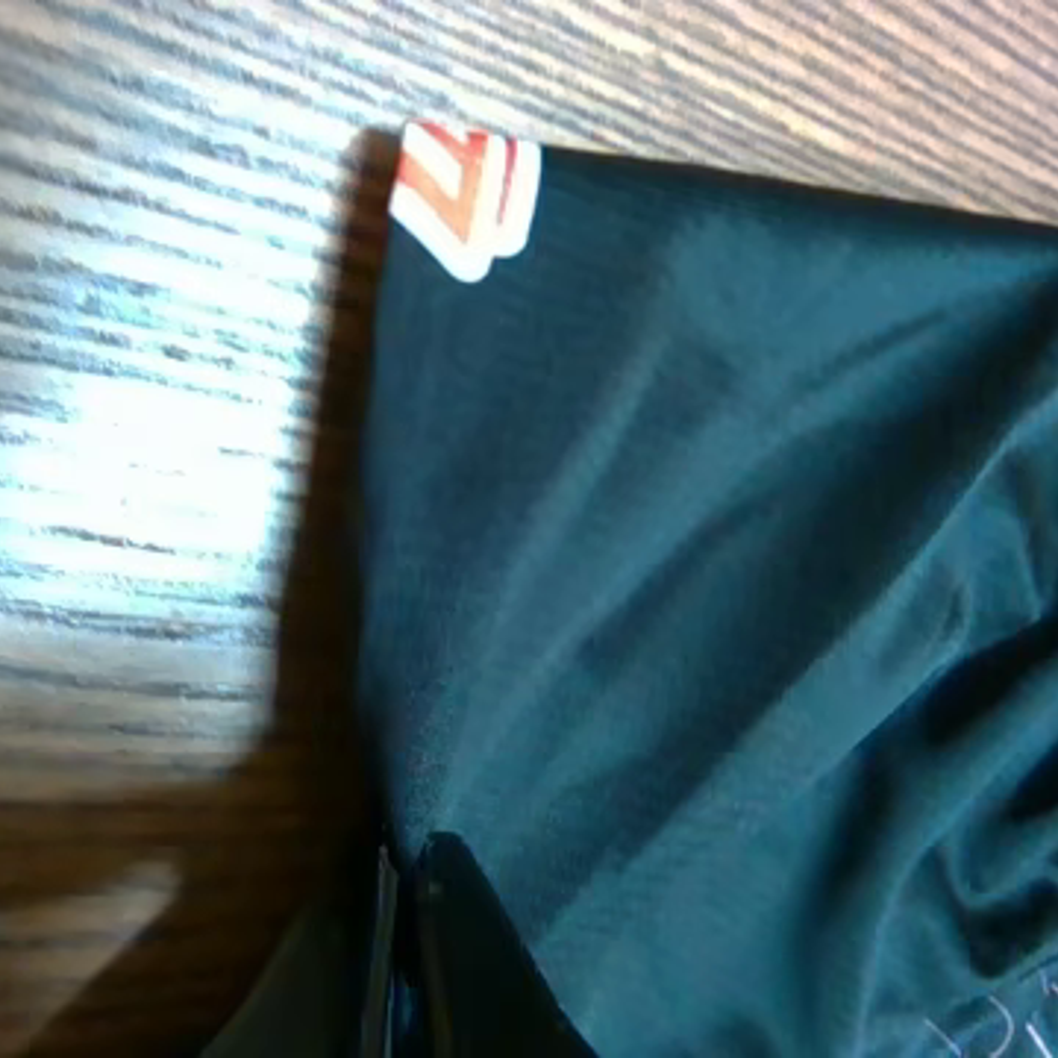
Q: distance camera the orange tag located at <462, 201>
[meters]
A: 0.101m
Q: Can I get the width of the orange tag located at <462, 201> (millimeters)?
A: 15mm
